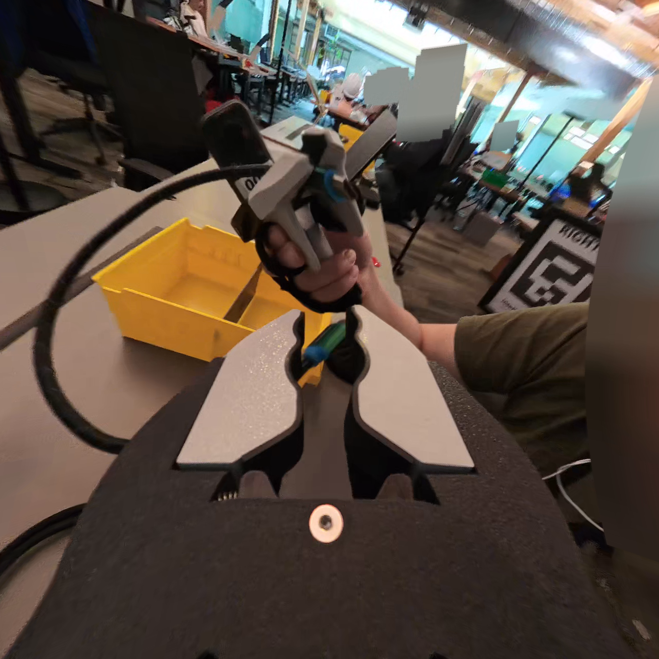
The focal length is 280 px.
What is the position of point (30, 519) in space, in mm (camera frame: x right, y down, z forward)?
(-257, 163, 238)

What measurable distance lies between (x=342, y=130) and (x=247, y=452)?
8.330ft

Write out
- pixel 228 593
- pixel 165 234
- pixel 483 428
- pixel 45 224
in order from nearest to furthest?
pixel 228 593, pixel 483 428, pixel 165 234, pixel 45 224

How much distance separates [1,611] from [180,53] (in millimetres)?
1707

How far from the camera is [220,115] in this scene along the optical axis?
21.8 centimetres

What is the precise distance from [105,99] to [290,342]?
3.830 m

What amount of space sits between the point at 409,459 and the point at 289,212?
0.453 feet

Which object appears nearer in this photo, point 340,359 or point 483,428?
point 483,428

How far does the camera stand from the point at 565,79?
4.843 meters

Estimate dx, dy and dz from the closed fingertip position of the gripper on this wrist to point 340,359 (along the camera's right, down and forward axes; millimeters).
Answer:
(21, 60, 330)

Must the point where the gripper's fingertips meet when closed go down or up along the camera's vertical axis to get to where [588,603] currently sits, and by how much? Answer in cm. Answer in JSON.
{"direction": "down", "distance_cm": 5.2}

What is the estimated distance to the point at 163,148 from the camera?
3.833 feet

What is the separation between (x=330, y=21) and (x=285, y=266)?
7.311 m

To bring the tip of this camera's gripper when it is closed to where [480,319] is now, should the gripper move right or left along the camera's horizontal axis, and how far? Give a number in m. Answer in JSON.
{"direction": "right", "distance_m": 0.234}

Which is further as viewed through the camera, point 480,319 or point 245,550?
point 480,319

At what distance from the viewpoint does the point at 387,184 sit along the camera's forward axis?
1.928m

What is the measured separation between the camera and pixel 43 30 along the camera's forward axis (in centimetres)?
177.4

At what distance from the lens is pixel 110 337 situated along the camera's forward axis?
38.1 cm

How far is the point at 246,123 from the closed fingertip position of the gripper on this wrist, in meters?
0.192

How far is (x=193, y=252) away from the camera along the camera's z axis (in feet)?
1.651

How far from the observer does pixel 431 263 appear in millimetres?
2976

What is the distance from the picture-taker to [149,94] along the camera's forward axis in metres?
1.076

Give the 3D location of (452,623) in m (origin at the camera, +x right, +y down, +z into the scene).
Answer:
(0.017, 0.042, 0.039)

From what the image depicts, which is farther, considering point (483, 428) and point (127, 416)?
point (127, 416)

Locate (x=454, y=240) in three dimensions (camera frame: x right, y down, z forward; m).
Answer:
(1.740, -1.247, 3.857)

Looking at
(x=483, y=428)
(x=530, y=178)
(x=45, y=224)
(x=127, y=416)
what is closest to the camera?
(x=483, y=428)

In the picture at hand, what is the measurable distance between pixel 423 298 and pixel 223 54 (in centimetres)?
374.2
